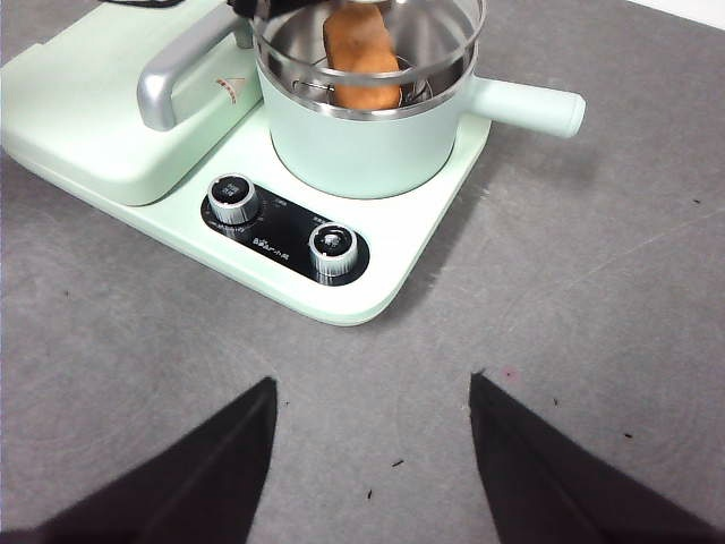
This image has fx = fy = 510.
1. Set the gripper width for the stubby rounded side handle at pixel column 552, row 112: how wide is it?
(a) 0.12 meters (b) 0.06 meters (c) 0.03 meters (d) 0.01 meters
(c)
